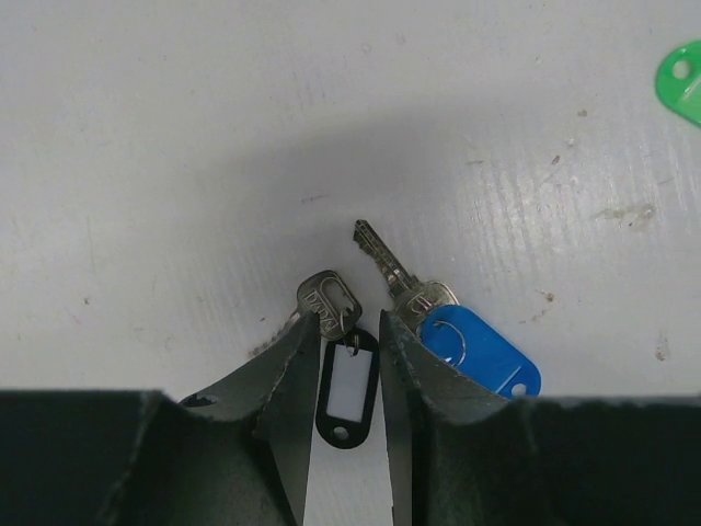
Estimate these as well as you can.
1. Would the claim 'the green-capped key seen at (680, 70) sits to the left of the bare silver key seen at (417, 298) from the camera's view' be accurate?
no
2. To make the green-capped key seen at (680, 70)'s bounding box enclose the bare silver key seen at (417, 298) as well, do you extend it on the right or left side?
left
